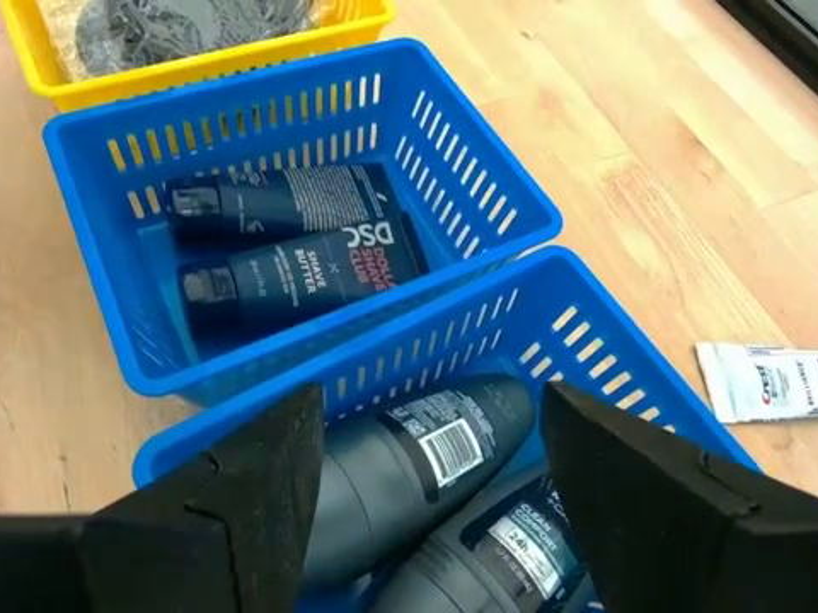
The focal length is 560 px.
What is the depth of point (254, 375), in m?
0.164
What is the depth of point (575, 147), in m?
0.300
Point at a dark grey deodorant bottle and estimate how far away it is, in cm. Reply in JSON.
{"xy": [414, 457], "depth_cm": 16.8}
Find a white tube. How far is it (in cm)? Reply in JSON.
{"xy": [771, 383], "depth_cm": 23.1}
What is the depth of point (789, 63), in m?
0.366
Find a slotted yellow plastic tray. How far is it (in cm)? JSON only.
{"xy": [256, 53], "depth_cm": 22.1}
